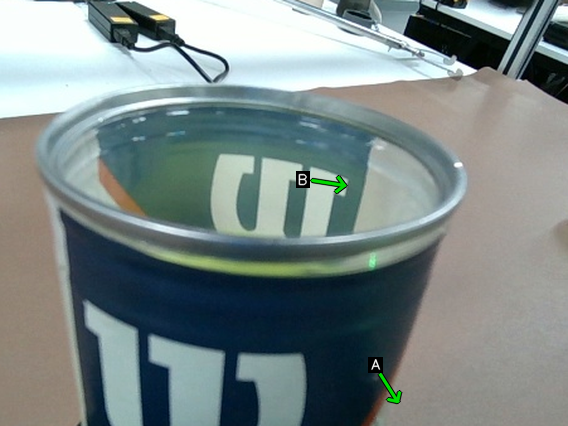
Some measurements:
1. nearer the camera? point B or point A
point B
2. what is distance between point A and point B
8.8 inches
